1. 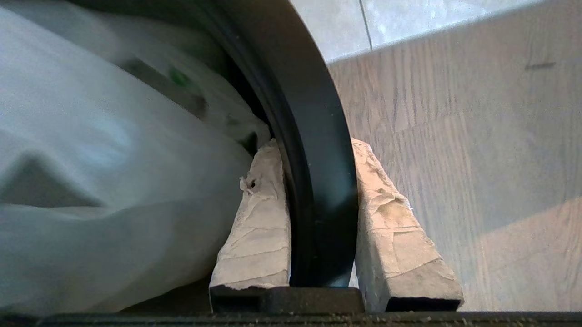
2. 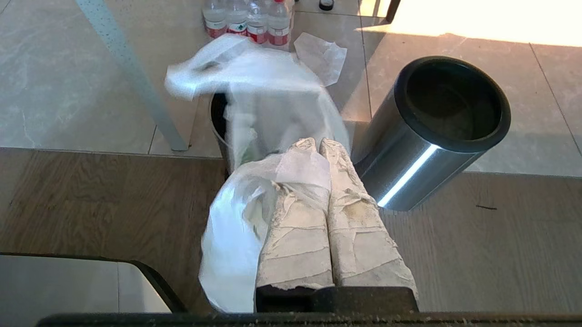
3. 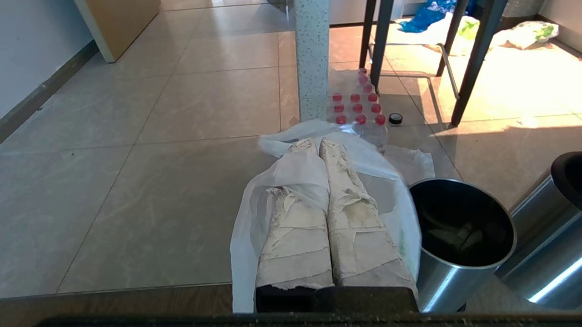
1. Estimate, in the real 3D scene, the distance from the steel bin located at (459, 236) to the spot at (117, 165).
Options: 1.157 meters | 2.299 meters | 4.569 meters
1.157 meters
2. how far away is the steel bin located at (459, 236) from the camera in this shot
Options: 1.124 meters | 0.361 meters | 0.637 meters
0.637 meters
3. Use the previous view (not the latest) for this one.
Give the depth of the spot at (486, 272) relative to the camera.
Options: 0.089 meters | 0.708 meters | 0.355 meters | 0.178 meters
0.708 meters
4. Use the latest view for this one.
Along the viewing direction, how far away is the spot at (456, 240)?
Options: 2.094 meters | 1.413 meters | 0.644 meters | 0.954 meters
0.644 meters
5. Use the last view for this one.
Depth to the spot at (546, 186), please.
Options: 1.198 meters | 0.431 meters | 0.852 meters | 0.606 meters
0.606 meters
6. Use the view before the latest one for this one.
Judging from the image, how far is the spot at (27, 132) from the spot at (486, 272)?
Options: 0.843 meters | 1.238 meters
1.238 meters
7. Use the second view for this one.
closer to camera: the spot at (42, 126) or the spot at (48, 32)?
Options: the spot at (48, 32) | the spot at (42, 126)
the spot at (42, 126)
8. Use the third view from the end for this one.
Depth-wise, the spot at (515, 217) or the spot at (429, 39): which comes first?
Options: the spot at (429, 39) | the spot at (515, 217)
the spot at (429, 39)
